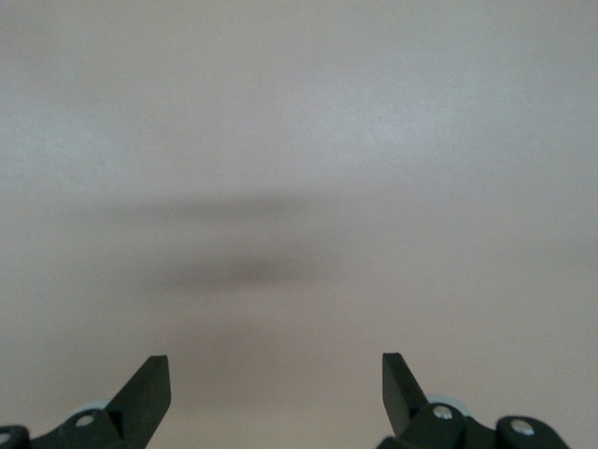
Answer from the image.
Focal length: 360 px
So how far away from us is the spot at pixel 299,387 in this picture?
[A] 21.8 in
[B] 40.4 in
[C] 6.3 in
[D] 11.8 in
A
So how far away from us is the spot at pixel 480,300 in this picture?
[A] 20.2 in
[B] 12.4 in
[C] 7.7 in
A
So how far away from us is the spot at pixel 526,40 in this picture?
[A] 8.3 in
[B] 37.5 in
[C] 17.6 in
C
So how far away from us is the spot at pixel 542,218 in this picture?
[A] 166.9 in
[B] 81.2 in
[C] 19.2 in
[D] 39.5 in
C
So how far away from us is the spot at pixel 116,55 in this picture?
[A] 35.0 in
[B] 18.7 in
B
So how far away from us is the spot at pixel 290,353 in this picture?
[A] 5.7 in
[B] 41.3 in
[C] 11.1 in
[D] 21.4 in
D
